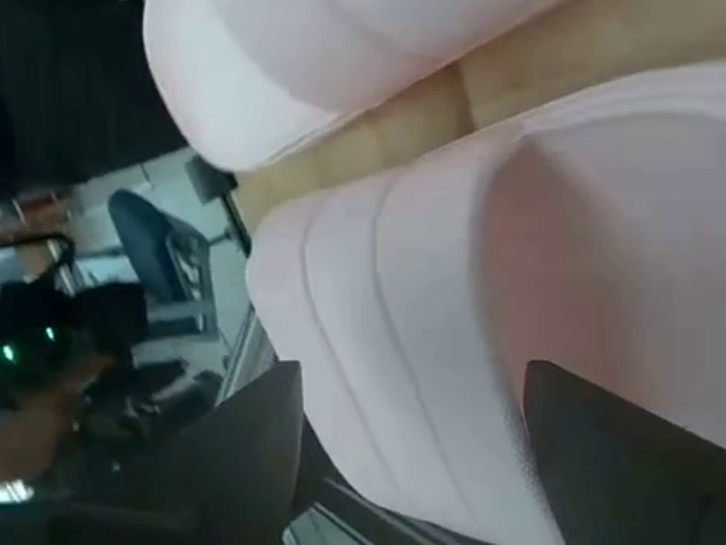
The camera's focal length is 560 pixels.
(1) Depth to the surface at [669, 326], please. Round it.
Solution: 11 centimeters.
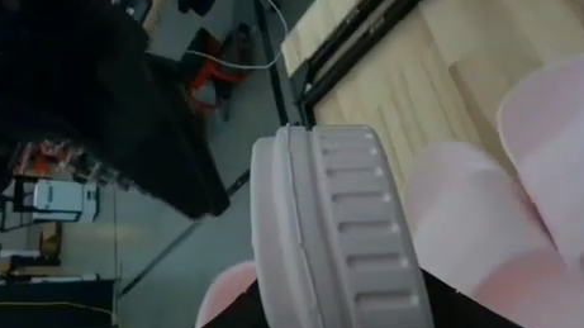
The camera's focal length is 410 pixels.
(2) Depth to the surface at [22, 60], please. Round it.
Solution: 14 centimeters.
